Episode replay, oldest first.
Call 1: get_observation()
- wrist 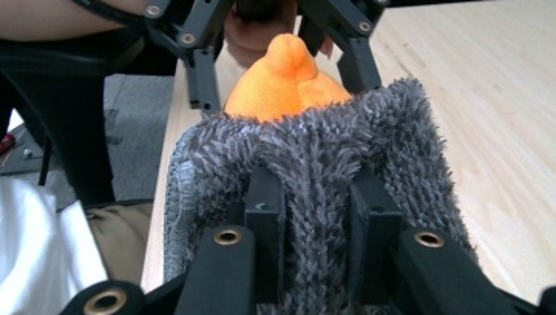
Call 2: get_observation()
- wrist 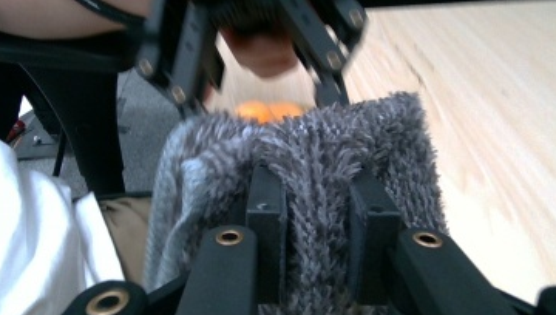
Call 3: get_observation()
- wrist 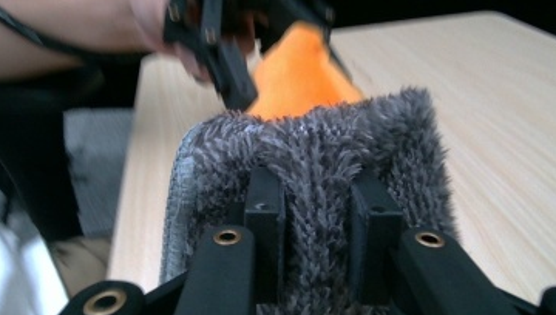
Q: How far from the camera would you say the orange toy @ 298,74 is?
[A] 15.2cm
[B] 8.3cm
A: [A] 15.2cm
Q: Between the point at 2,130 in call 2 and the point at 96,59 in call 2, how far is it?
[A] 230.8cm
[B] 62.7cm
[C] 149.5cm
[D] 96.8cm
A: [D] 96.8cm
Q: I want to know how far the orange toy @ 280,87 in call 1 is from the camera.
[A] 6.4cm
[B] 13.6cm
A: [B] 13.6cm
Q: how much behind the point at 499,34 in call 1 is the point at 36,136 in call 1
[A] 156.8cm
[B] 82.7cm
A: [B] 82.7cm
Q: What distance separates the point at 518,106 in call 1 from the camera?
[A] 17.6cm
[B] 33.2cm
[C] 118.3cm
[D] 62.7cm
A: [B] 33.2cm
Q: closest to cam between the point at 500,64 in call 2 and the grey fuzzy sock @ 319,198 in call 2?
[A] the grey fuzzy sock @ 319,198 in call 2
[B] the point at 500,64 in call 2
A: [A] the grey fuzzy sock @ 319,198 in call 2
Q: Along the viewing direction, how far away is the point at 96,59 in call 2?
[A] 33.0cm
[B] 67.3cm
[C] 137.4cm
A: [A] 33.0cm
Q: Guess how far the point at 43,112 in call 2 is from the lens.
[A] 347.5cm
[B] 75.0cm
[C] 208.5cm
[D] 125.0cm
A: [D] 125.0cm
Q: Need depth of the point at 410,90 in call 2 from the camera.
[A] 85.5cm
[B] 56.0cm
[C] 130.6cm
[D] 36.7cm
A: [D] 36.7cm
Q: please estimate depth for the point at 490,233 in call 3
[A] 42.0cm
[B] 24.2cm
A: [B] 24.2cm
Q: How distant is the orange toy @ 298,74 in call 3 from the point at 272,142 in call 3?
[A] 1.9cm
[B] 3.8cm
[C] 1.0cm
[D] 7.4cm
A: [D] 7.4cm
